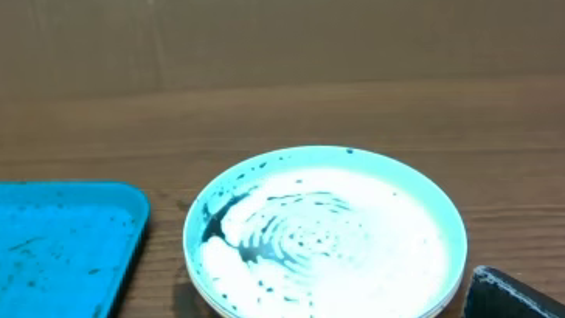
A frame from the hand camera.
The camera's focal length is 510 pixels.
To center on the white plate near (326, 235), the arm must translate right.
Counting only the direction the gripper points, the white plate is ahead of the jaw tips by 21 cm.
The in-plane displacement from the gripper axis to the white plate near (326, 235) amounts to 7 cm right and 15 cm down.
